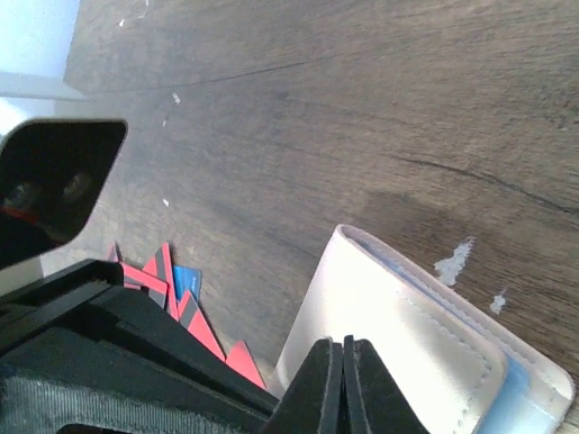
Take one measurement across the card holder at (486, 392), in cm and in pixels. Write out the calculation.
True span ≈ 8.1 cm
Edges: (301, 305), (564, 417)
Span in pixels = √((564 − 301)² + (417 − 305)²) = 286 px
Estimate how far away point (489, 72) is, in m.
0.129
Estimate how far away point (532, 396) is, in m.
0.100
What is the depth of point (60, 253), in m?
0.454
